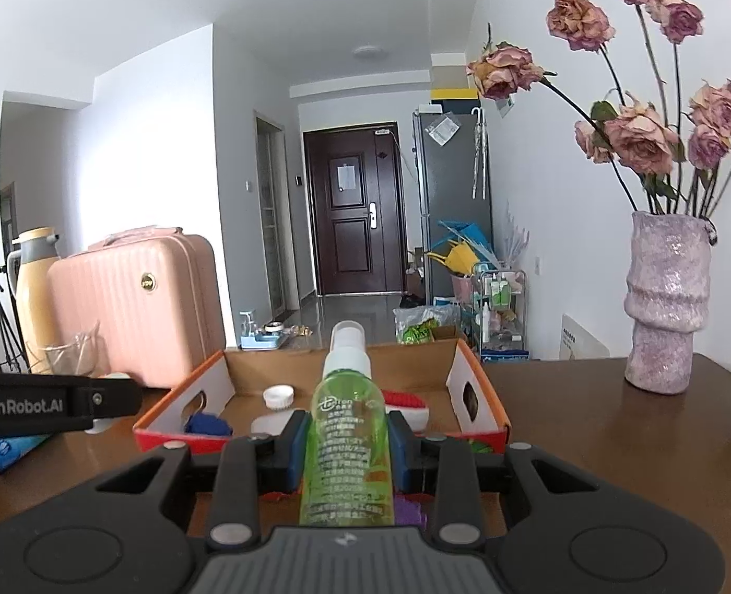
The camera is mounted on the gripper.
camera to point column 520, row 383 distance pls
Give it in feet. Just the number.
1.6
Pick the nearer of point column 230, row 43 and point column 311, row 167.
point column 230, row 43
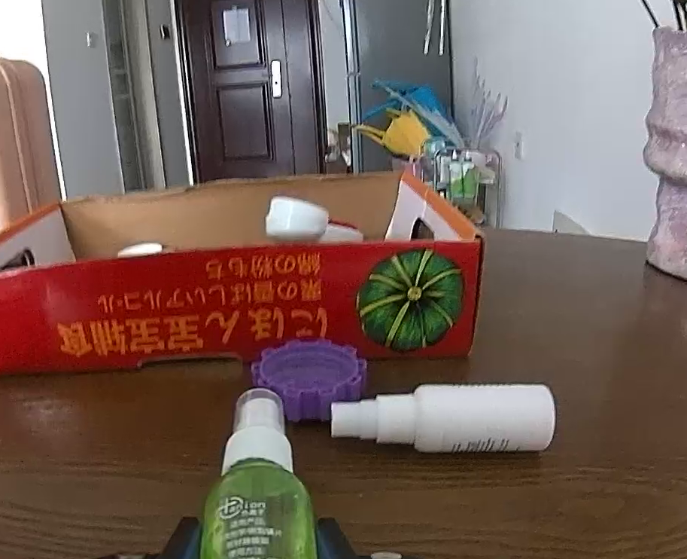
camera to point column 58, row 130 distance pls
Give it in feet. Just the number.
8.3
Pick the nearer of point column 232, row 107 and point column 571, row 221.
point column 571, row 221
